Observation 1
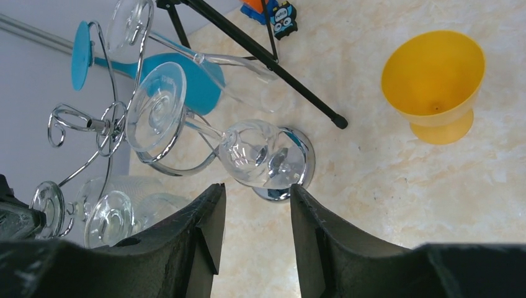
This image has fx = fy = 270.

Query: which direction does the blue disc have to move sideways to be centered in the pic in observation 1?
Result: right
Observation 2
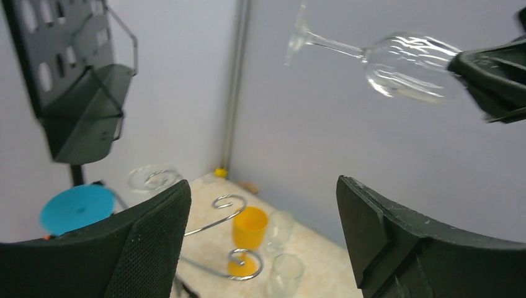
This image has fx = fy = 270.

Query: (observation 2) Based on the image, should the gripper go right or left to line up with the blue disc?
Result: left
